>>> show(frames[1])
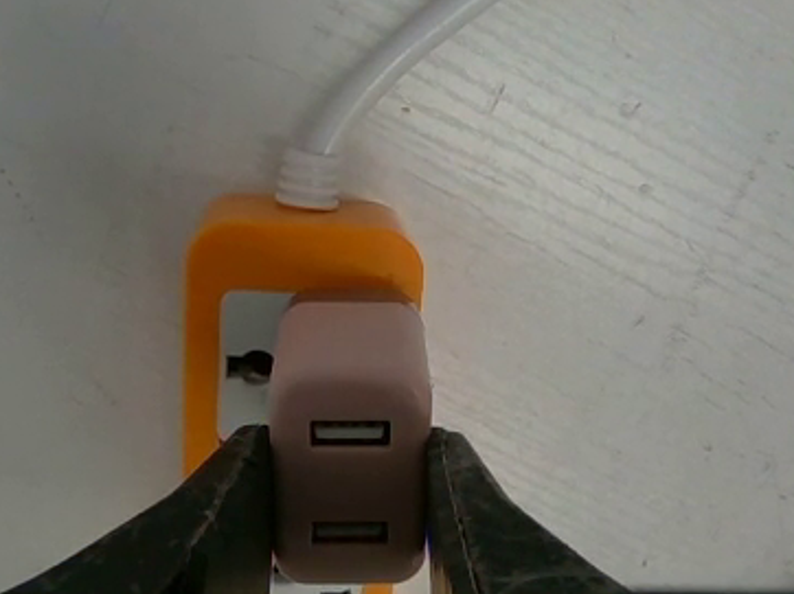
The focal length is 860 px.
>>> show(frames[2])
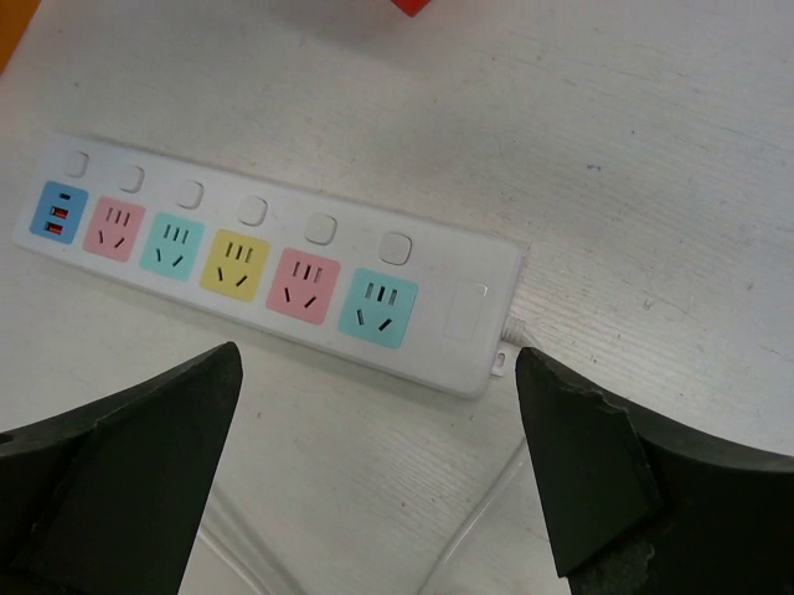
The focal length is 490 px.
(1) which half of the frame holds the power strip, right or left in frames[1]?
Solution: left
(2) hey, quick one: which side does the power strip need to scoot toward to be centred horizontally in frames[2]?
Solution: right
